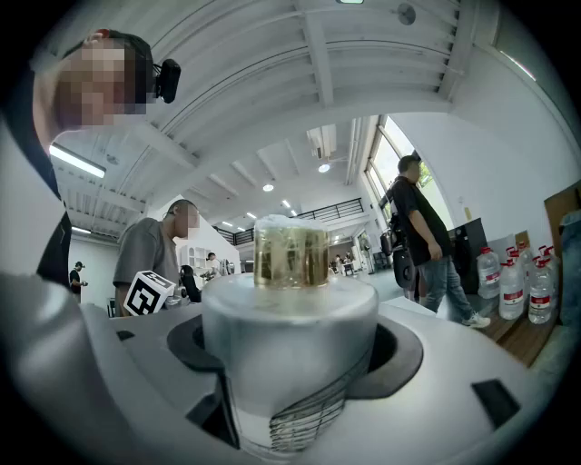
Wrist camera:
[INFO] measured distance the surface at 217,212 to the surface at 199,149 (metres): 7.60
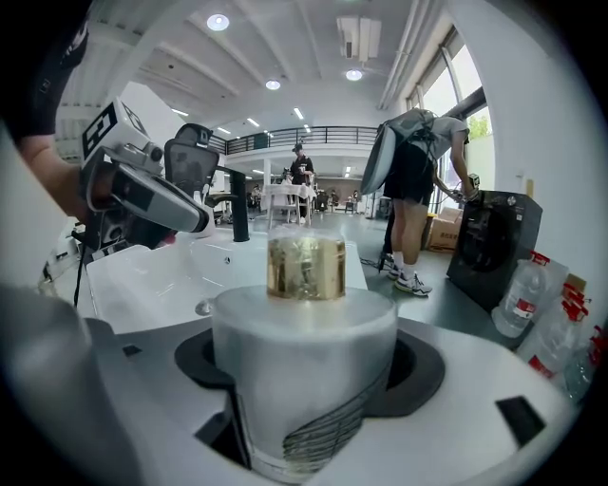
[INFO] measured distance the surface at 406,303 to the surface at 319,138 (metres): 6.75
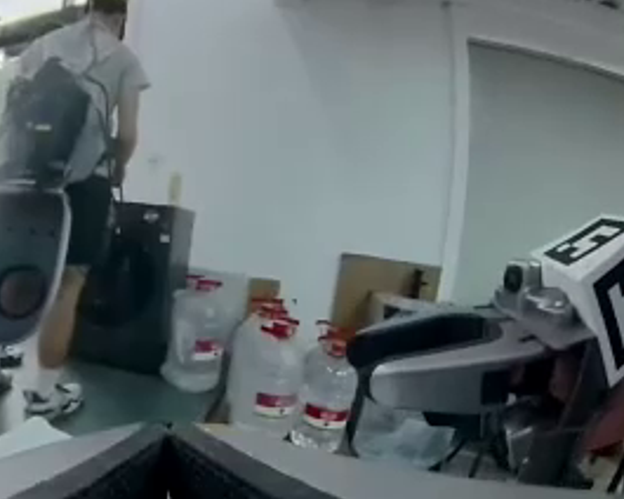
[INFO] measured distance the surface at 175,88 to the surface at 283,340 (metres): 1.91
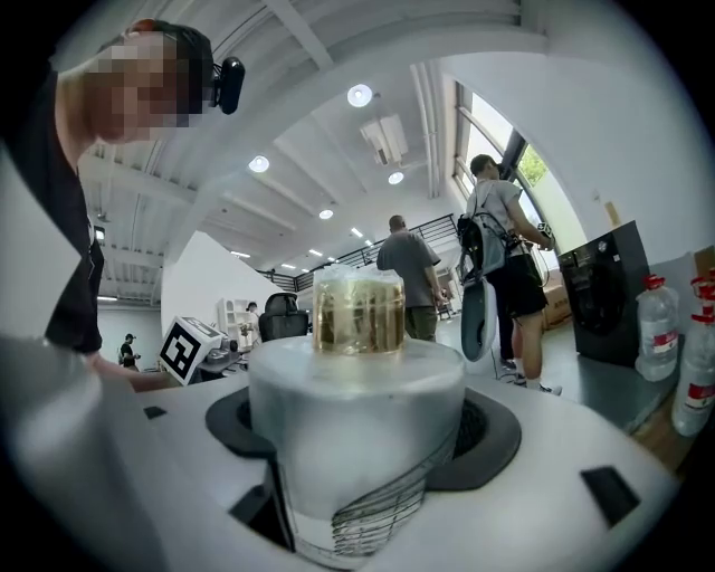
[INFO] measured distance the surface at 218,325 to the surface at 226,158 (metres): 3.51
